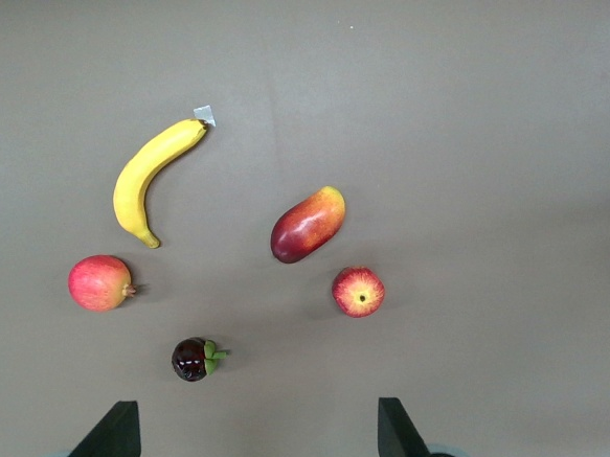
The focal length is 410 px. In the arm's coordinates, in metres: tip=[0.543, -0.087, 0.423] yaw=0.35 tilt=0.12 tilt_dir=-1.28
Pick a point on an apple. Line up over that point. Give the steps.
Apple: pixel (359, 292)
Where the gripper would land: (280, 244)
Offset right in the picture ≈ 0.102 m
Offset up in the picture ≈ -0.064 m
Picture right, in the arm's axes = (cos(yaw), sin(yaw)) = (cos(0.35), sin(0.35)) = (0.939, 0.343)
Picture up, in the arm's axes = (-sin(yaw), cos(yaw)) = (-0.343, 0.939)
Move = offset right × picture right + offset up × picture up = 0.102 × (0.939, 0.343) + (-0.064) × (-0.343, 0.939) = (0.118, -0.025) m
Target = tip + move = (0.543, -0.087) + (0.118, -0.025) = (0.661, -0.112) m
Distance to move = √(0.118² + (-0.025)²) = 0.121 m
Lined up before moving (within 0.02 m)? 0.121 ≥ 0.02, so no
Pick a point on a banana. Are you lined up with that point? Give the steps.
Banana: pixel (182, 136)
Where the gripper would land: (280, 244)
Offset right in the picture ≈ -0.125 m
Offset up in the picture ≈ 0.141 m
Picture right, in the arm's axes = (cos(yaw), sin(yaw)) = (cos(0.35), sin(0.35)) = (0.939, 0.343)
Picture up, in the arm's axes = (-sin(yaw), cos(yaw)) = (-0.343, 0.939)
Move = offset right × picture right + offset up × picture up = -0.125 × (0.939, 0.343) + 0.141 × (-0.343, 0.939) = (-0.166, 0.090) m
Target = tip + move = (0.543, -0.087) + (-0.166, 0.090) = (0.377, 0.003) m
Distance to move = √((-0.166)² + 0.090²) = 0.189 m
Lined up (within 0.02 m)? 0.189 ≥ 0.02, so no
